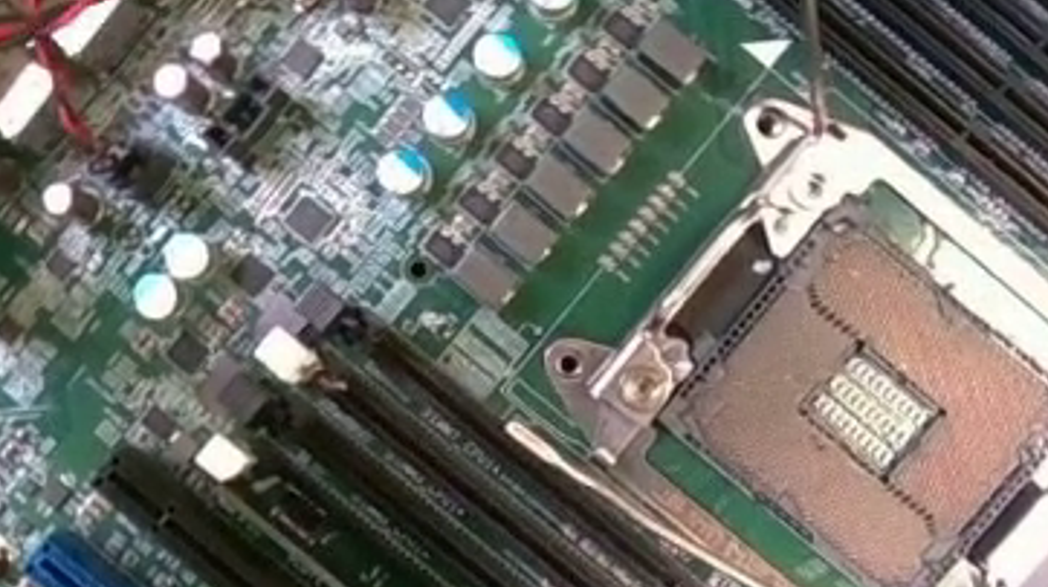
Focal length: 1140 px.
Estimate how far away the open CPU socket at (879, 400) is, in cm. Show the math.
Physical size ~ 6.5 cm
Edge pixels: (781, 516), (1015, 241)
Apparent size = sqrt((1015 - 781)**2 + (516 - 241)**2) = 361 px
Distance = focal length * physical size / apparent size = 1140 * 6.5 / 361 = 20.5 cm
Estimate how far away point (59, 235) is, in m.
0.211
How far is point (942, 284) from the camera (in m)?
0.204
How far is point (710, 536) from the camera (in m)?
0.207
